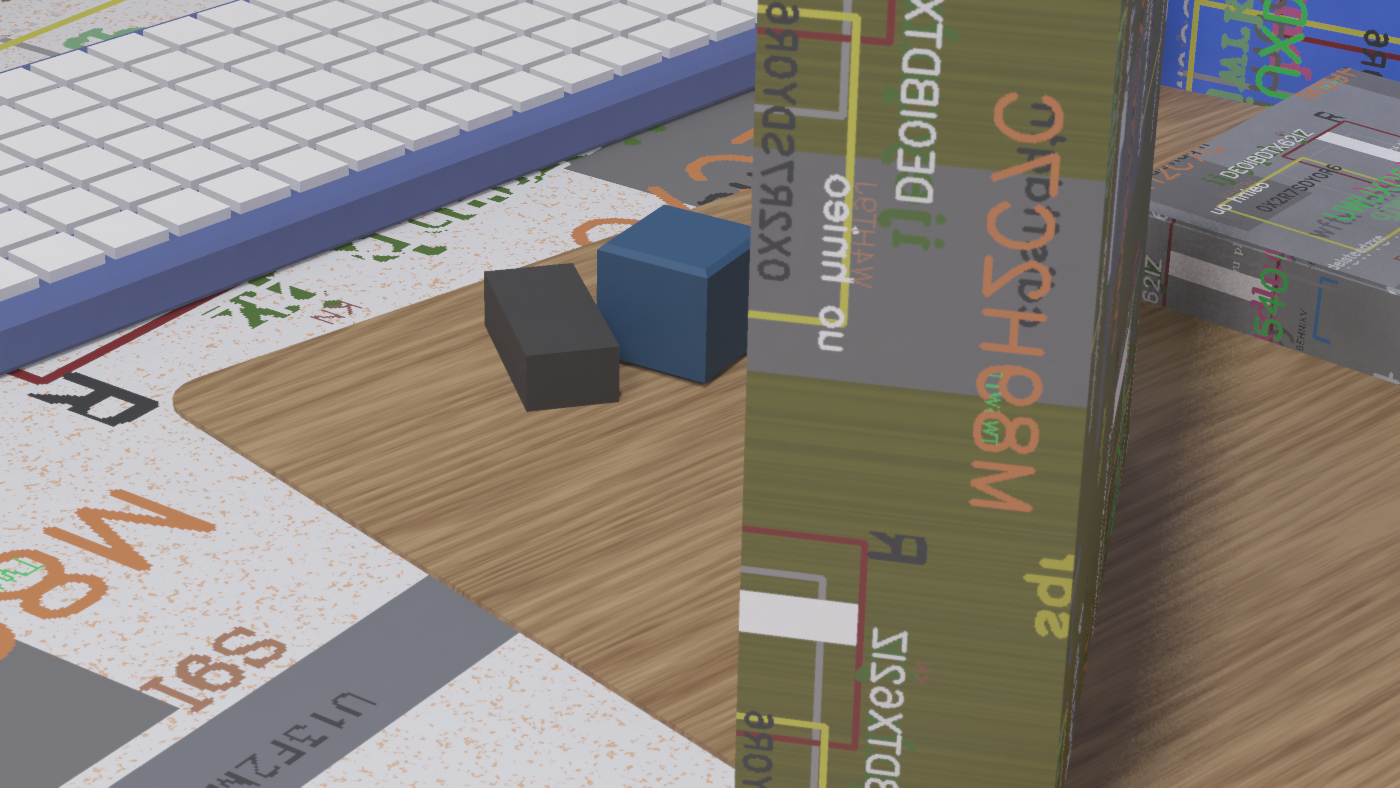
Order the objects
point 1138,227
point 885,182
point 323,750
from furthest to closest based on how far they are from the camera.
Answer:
point 1138,227 > point 323,750 > point 885,182

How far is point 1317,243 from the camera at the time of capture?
0.750 metres

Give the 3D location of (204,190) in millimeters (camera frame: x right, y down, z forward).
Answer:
(-122, -50, 785)

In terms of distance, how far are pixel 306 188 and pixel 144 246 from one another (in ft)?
0.166

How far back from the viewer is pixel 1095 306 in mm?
509

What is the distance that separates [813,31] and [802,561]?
0.314 ft

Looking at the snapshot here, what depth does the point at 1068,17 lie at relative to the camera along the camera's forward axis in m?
0.489

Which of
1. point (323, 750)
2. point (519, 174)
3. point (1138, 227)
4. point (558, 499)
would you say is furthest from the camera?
point (519, 174)

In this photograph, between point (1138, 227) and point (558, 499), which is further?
point (558, 499)

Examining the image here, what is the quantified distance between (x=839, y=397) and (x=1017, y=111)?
59 millimetres

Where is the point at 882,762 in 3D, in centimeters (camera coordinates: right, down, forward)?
(3.2, 6.4, 55.6)

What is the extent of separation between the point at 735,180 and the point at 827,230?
32.7 cm

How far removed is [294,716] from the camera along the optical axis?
60.4cm

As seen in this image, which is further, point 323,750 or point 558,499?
point 558,499

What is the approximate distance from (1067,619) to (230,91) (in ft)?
1.237

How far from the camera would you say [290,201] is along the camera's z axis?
0.785 m

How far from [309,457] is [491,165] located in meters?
0.153

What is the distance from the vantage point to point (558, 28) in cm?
88.8

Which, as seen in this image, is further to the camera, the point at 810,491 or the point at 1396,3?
the point at 1396,3

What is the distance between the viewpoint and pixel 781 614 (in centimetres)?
54.7

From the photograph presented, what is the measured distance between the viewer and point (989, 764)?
55.2cm

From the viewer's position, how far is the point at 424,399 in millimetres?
719

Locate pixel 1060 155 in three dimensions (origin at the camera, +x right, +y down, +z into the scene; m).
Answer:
(0.057, -0.037, 0.499)
